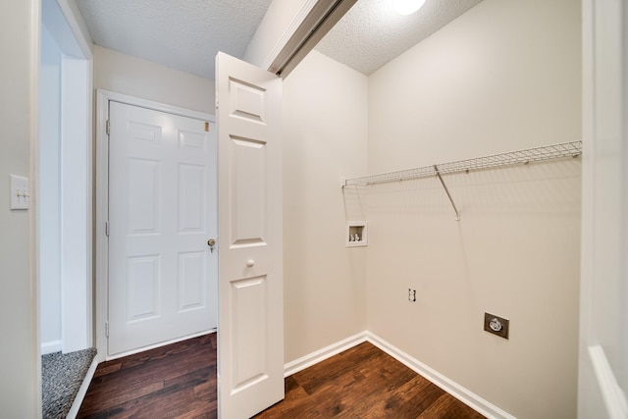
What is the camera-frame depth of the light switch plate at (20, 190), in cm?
74.9
